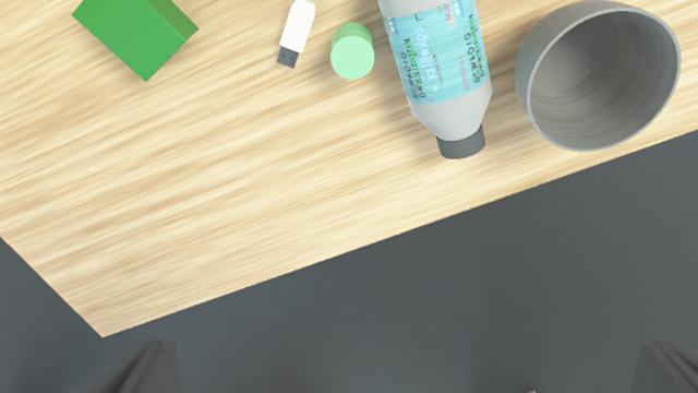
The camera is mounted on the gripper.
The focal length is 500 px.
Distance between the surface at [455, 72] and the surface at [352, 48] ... 2.4 inches
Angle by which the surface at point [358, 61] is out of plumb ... 90 degrees
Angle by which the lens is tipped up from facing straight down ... 32 degrees
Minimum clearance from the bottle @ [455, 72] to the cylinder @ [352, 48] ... 0.4 inches
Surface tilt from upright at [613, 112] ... 9 degrees
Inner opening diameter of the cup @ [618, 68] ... 3.0 inches
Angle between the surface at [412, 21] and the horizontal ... 26 degrees
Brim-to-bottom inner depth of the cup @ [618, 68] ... 2.3 inches
